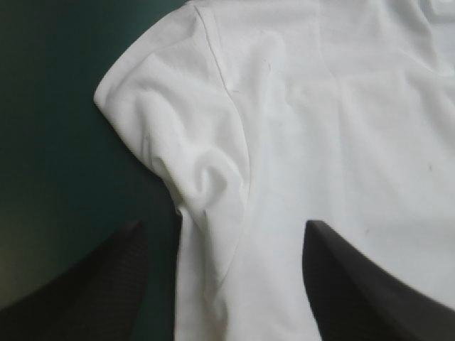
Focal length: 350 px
Operator: How far forward of the tool tip is the sleeve @ column 163, row 97, along the tool axis?
A. 7.7 cm
B. 12.7 cm
Robot: B
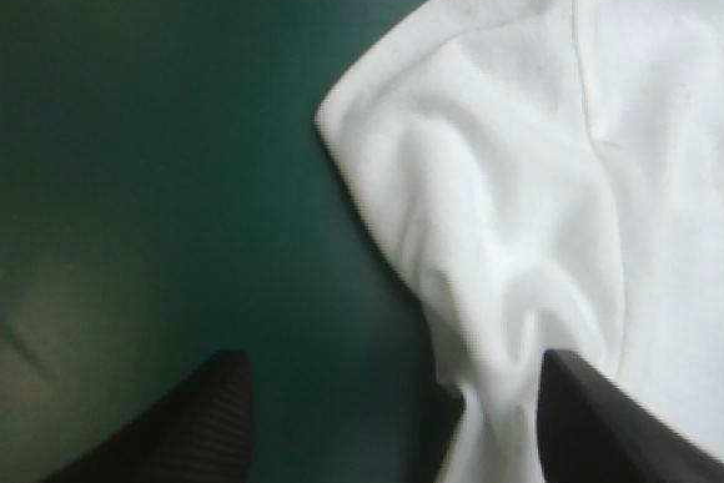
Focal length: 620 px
Operator: How far forward of the tool tip is the sleeve @ column 456, row 134, along the tool axis?
A. 6.1 cm
B. 8.7 cm
Robot: B
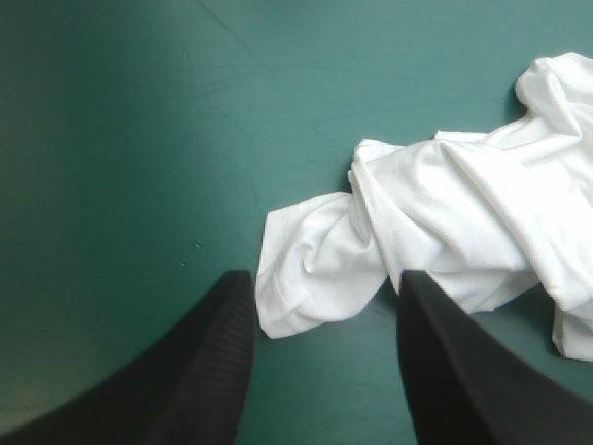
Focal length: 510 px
Operator: How far forward of the tool tip is the cloth @ column 552, row 228, along the tool axis?
A. 14.5 cm
B. 7.5 cm
C. 3.9 cm
Robot: A
